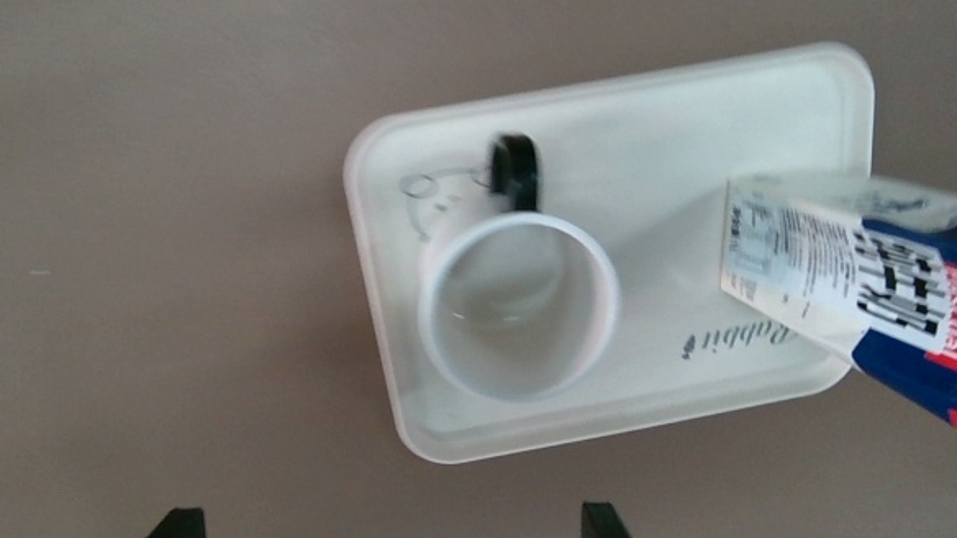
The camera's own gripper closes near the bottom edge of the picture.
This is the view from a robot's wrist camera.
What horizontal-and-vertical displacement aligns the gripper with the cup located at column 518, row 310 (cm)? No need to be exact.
right: 6, up: 2
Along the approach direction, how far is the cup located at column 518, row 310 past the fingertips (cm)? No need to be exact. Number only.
23
